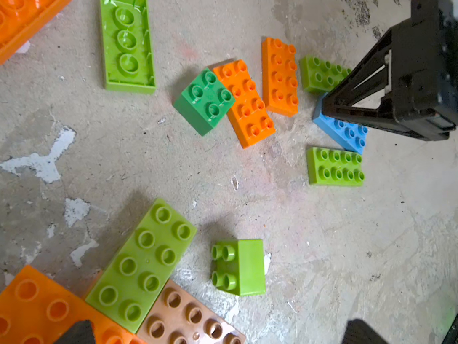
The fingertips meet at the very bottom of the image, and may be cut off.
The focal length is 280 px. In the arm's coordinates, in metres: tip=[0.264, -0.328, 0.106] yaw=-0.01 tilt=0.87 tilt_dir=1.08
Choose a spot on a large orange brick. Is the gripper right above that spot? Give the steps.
Large orange brick: pixel (33, 314)
Going straight down, the gripper lands at: (158, 306)
Offset right in the picture ~ -0.060 m
Offset up in the picture ~ 0.000 m
Picture right, in the arm's axes = (cos(yaw), sin(yaw)) = (cos(-0.01), sin(-0.01)) = (1.000, -0.010)
Picture up, in the arm's axes = (-sin(yaw), cos(yaw)) = (0.010, 1.000)
Move = offset right * picture right + offset up * picture up = -0.060 * (1.000, -0.010) + 0.000 * (0.010, 1.000) = (-0.060, 0.001) m
New position = tip + move = (0.264, -0.328) + (-0.060, 0.001) = (0.204, -0.327) m
Distance to move = sqrt((-0.060)**2 + 0.001**2) = 0.060 m
Lined up (within 0.02 m)? 0.060 >= 0.02, so no
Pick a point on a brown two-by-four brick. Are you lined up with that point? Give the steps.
Brown two-by-four brick: pixel (190, 333)
Going straight down, the gripper lands at: (158, 306)
Offset right in the picture ~ 0.020 m
Offset up in the picture ~ -0.016 m
Picture right, in the arm's axes = (cos(yaw), sin(yaw)) = (cos(-0.01), sin(-0.01)) = (1.000, -0.010)
Picture up, in the arm's axes = (-sin(yaw), cos(yaw)) = (0.010, 1.000)
Move = offset right * picture right + offset up * picture up = 0.020 * (1.000, -0.010) + (-0.016) * (0.010, 1.000) = (0.020, -0.016) m
New position = tip + move = (0.264, -0.328) + (0.020, -0.016) = (0.284, -0.344) m
Distance to move = sqrt(0.020**2 + (-0.016)**2) = 0.026 m
Lined up (within 0.02 m)? 0.026 >= 0.02, so no
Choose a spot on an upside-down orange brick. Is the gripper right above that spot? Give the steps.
Upside-down orange brick: pixel (4, 4)
Going straight down, the gripper lands at: (158, 306)
Offset right in the picture ~ -0.097 m
Offset up in the picture ~ 0.150 m
Picture right, in the arm's axes = (cos(yaw), sin(yaw)) = (cos(-0.01), sin(-0.01)) = (1.000, -0.010)
Picture up, in the arm's axes = (-sin(yaw), cos(yaw)) = (0.010, 1.000)
Move = offset right * picture right + offset up * picture up = -0.097 * (1.000, -0.010) + 0.150 * (0.010, 1.000) = (-0.096, 0.151) m
New position = tip + move = (0.264, -0.328) + (-0.096, 0.151) = (0.168, -0.177) m
Distance to move = sqrt((-0.096)**2 + 0.151**2) = 0.179 m
Lined up (within 0.02 m)? 0.179 >= 0.02, so no
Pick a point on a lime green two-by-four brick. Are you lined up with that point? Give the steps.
Lime green two-by-four brick: pixel (144, 265)
Going straight down, the gripper lands at: (158, 306)
Offset right in the picture ~ -0.010 m
Offset up in the picture ~ 0.021 m
Picture right, in the arm's axes = (cos(yaw), sin(yaw)) = (cos(-0.01), sin(-0.01)) = (1.000, -0.010)
Picture up, in the arm's axes = (-sin(yaw), cos(yaw)) = (0.010, 1.000)
Move = offset right * picture right + offset up * picture up = -0.010 * (1.000, -0.010) + 0.021 * (0.010, 1.000) = (-0.010, 0.021) m
New position = tip + move = (0.264, -0.328) + (-0.010, 0.021) = (0.254, -0.307) m
Distance to move = sqrt((-0.010)**2 + 0.021**2) = 0.023 m
Lined up (within 0.02 m)? 0.023 >= 0.02, so no
